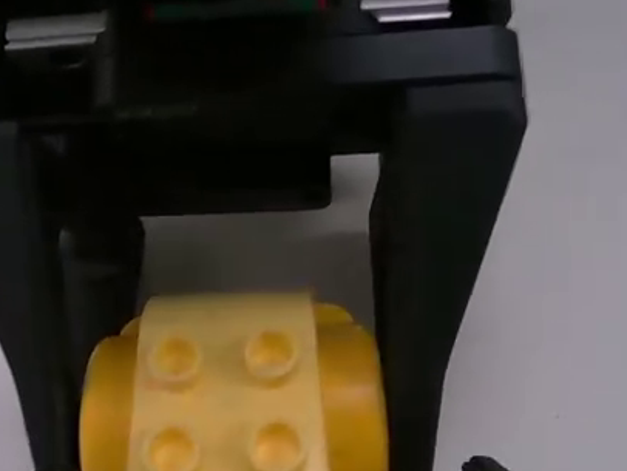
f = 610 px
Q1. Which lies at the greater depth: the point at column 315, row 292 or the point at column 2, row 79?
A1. the point at column 315, row 292

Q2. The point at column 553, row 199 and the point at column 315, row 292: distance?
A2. approx. 3.0 inches

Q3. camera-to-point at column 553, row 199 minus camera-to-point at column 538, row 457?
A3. approx. 1.9 inches

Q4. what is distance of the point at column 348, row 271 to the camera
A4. approx. 6.5 inches

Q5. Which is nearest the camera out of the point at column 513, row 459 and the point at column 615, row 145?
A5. the point at column 513, row 459

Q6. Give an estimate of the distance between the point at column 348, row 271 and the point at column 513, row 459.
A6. approx. 2.4 inches

